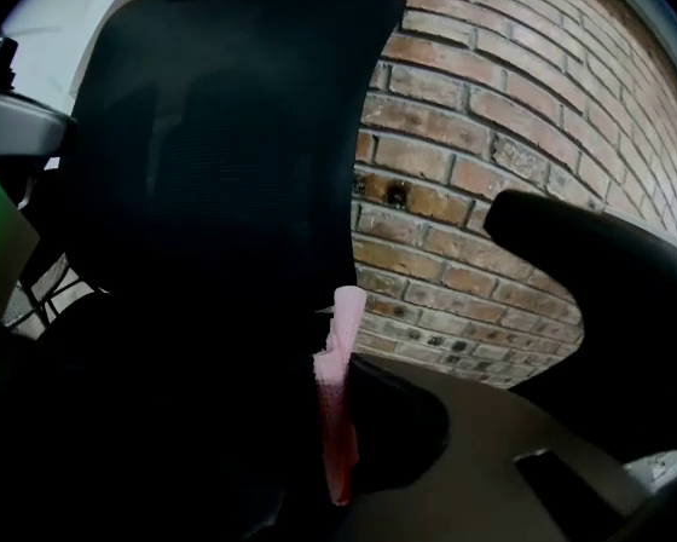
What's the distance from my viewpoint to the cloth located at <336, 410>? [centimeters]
9.6 centimeters
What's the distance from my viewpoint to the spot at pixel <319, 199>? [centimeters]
18.0 centimeters
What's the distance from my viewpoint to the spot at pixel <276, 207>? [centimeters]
18.1 centimeters
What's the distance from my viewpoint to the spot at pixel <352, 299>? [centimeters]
11.5 centimeters
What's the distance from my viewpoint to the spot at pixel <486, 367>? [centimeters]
41.9 centimeters
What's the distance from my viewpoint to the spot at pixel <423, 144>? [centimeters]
23.0 centimeters
